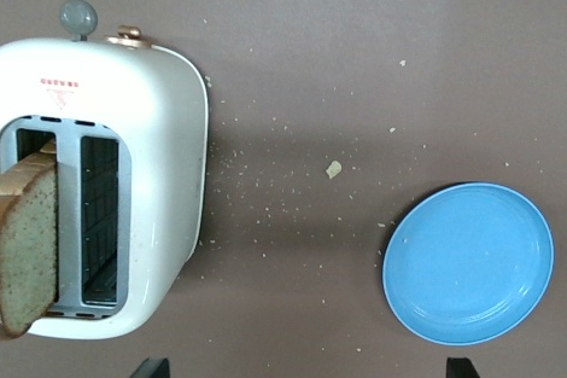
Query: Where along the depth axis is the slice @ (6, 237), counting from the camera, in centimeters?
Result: 26.9
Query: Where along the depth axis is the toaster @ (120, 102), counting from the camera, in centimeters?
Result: 31.2
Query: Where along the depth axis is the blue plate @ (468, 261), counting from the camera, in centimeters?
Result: 54.2
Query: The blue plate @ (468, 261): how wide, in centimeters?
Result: 19.8
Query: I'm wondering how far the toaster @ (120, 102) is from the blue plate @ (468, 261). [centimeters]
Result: 40.1
